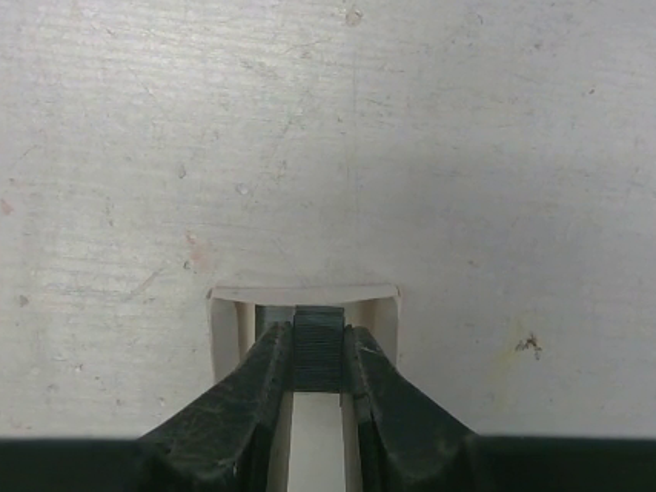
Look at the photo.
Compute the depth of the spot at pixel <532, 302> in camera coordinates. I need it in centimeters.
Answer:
17.6 centimeters
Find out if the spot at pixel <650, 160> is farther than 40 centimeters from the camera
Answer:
nope
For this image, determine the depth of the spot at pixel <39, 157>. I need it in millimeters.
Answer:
166 millimeters
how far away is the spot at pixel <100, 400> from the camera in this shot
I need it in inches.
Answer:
7.0 inches
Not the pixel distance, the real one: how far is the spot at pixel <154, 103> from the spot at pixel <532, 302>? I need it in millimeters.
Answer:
120 millimeters
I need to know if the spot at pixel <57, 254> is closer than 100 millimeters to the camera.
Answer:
nope
